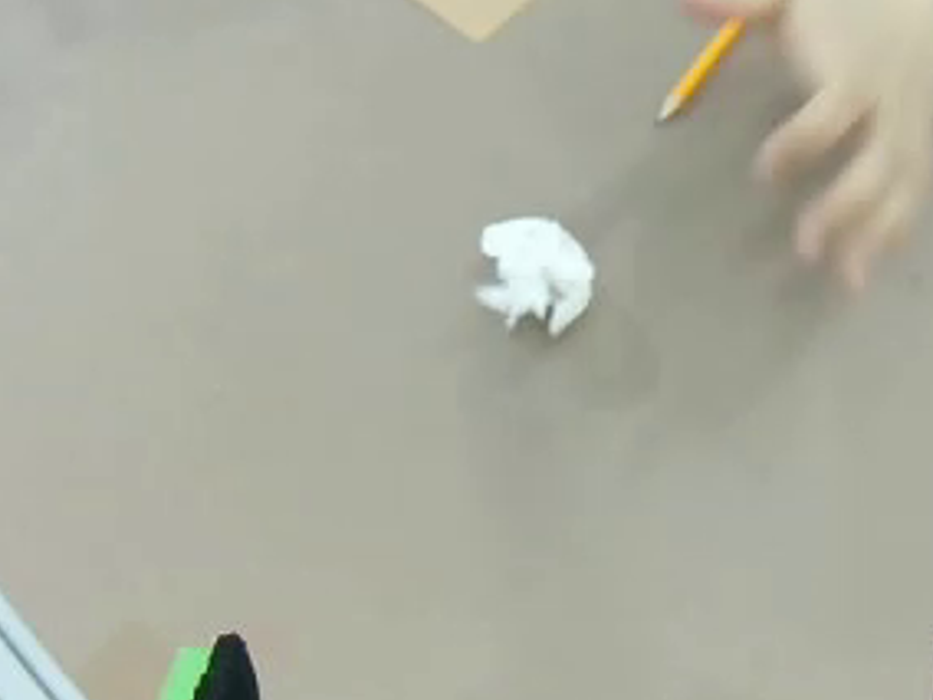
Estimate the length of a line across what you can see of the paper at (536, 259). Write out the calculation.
Physical size ≈ 4.2 cm
Opposite edges: (533, 315), (540, 217)
Apparent size = sqrt((540 - 533)^2 + (315 - 217)^2) = 98 px
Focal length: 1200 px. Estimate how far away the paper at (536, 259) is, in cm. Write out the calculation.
Depth = focal length * physical size / apparent size = 1200 * 4.2 / 98 = 51.4 cm
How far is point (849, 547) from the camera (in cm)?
49.0
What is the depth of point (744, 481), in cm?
50.1
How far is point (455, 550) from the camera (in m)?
0.49
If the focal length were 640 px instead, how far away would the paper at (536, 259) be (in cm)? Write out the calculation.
Depth = focal length * physical size / apparent size = 640 * 4.2 / 98 = 27.4 cm
